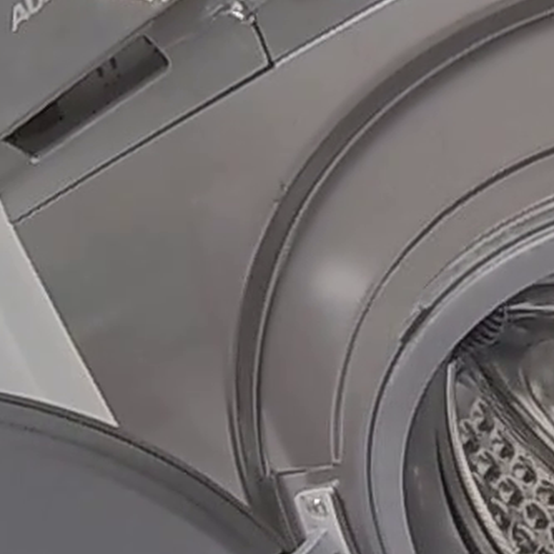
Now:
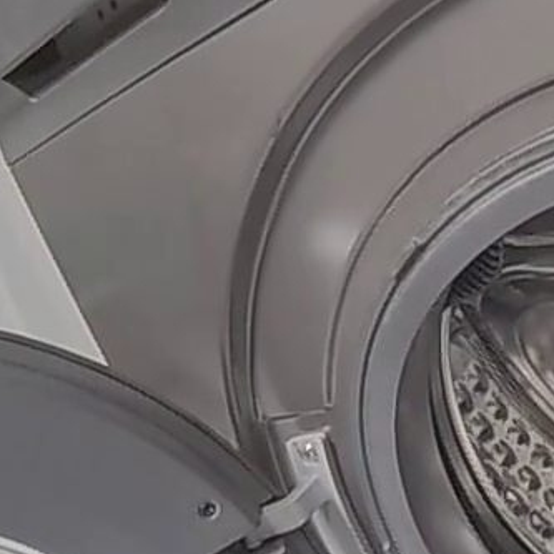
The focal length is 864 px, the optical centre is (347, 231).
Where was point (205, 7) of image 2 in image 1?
[206, 73]
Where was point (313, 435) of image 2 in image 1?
[321, 489]
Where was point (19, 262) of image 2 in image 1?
[26, 317]
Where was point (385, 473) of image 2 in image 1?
[393, 525]
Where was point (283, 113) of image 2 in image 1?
[286, 179]
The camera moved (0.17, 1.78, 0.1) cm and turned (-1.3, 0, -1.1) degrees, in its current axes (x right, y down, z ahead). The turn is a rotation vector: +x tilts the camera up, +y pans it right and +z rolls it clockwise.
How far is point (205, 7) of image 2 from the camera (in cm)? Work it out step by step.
Match in image 1: (206, 73)
Lens distortion: too large to triangulate
Depth: about 33.9 cm
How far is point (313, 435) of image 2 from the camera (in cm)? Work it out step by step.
Match in image 1: (321, 489)
Lens distortion: too large to triangulate
Depth: about 41.5 cm
